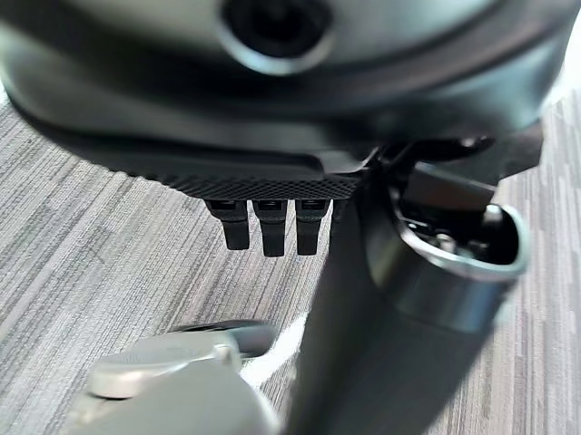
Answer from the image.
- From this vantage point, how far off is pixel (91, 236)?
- 51.9 cm
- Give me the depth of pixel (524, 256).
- 6.0 cm
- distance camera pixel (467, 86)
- 4.7 cm
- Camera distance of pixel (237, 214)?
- 13.9 cm
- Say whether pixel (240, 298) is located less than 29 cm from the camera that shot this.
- Nope
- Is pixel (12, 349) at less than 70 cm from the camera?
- Yep
